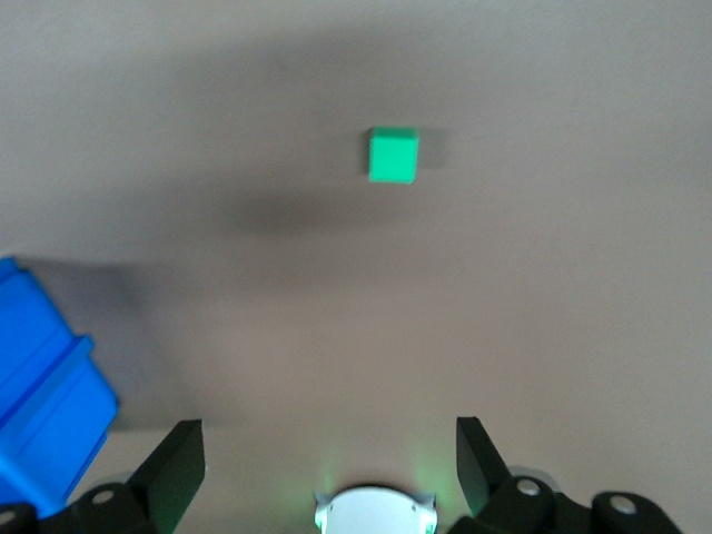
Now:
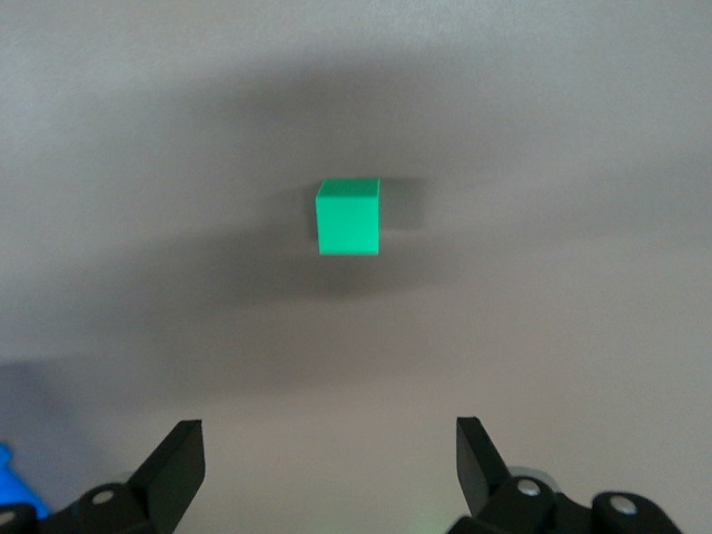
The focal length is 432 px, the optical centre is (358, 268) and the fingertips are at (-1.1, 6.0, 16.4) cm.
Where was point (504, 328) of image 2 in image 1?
[501, 254]
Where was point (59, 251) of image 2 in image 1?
[155, 173]
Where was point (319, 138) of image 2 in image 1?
[374, 94]
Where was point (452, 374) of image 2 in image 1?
[454, 292]
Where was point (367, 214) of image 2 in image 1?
[409, 152]
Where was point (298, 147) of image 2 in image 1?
[357, 100]
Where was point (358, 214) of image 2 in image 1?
[403, 151]
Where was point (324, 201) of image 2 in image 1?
[378, 141]
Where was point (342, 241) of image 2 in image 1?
[388, 172]
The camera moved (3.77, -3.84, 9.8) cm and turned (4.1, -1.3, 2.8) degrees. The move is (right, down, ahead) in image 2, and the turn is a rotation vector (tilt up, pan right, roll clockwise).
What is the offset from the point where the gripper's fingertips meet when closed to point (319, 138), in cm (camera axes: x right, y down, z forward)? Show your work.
In image 1: (374, 94)
Lens distortion: small
With the camera's turn undone = (374, 94) rotated by (-4.1, 1.3, -2.8) degrees = (376, 128)
Shift in x = 376 - 319 = 57 px
Pixels from centre = 376 - 358 = 18 px
Depth = (focal length * move right - pixels from centre * move ahead) / shift = (432 * 3.77 - 18 * 9.8) / 57 = (1628.64 - 176.4) / 57 = 1452.24 / 57 = 25.5 cm
Right of the camera = (x - centre x) * depth / focal length = (319 - 358) * 25.5 / 432 = -2.3 cm
Down from the camera = (y - centre y) * depth / focal length = (138 - 268) * 25.5 / 432 = -7.7 cm
Offset = (right, down, depth) - fingertips = (-2.3, -7.7, 25.5) - (-1.1, 6.0, 16.4) = (-1.2, -13.7, 9.1) cm
Between the fingers? no
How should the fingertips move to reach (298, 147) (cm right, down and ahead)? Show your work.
In image 1: (357, 100)
Lens distortion: small
With the camera's turn undone = (357, 100) rotated by (-4.1, 1.3, -2.8) degrees = (359, 135)
Shift in x = 359 - 298 = 61 px
Pixels from centre = 359 - 358 = 1 px
Depth = (focal length * move right - pixels from centre * move ahead) / shift = (432 * 3.77 - 1 * 9.8) / 61 = (1628.64 - 9.8) / 61 = 1618.84 / 61 = 26.5 cm
Right of the camera = (x - centre x) * depth / focal length = (298 - 358) * 26.5 / 432 = -3.7 cm
Down from the camera = (y - centre y) * depth / focal length = (147 - 268) * 26.5 / 432 = -7.4 cm
Offset = (right, down, depth) - fingertips = (-3.7, -7.4, 26.5) - (-1.1, 6.0, 16.4) = (-2.6, -13.4, 10.1) cm
Between the fingers? no
